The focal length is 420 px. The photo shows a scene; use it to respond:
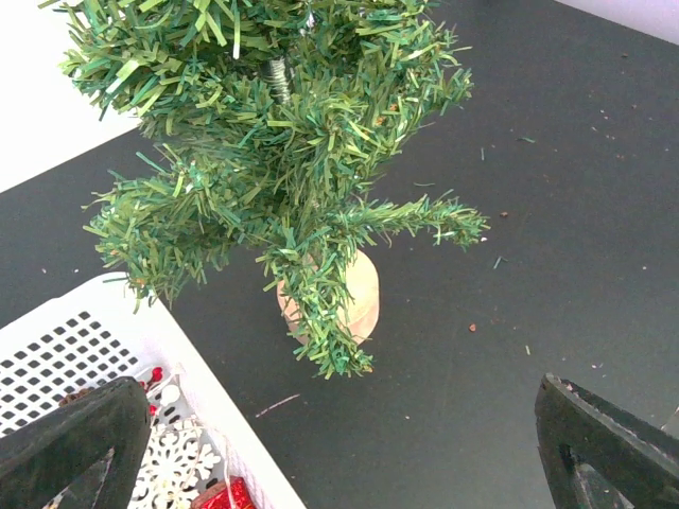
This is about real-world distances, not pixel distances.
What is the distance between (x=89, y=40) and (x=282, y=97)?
0.09 meters

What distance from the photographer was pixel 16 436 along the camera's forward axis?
65mm

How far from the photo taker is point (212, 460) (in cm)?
33.9

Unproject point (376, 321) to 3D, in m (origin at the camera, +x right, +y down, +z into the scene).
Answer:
(0.034, 0.063, 0.406)

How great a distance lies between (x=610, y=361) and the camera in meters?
0.37

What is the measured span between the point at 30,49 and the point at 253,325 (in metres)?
0.43

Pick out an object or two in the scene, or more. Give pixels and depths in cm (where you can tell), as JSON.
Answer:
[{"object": "tree", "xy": [288, 139]}, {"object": "white snowflake", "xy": [175, 461], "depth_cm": 34.2}, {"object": "stump", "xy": [360, 298], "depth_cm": 36.9}]

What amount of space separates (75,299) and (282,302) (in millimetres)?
165

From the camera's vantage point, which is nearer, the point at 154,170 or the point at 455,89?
the point at 455,89

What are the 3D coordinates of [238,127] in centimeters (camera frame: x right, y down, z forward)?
(-4.8, -6.0, 19.2)

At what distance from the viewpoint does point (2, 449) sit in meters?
0.06

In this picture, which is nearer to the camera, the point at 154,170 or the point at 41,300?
the point at 41,300

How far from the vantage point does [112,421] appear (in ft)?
0.27

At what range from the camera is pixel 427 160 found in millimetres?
531

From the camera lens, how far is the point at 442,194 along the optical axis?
49.6 centimetres

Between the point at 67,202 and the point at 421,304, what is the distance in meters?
0.47

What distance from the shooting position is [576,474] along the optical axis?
0.08 meters

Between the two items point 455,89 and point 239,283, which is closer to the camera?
point 455,89
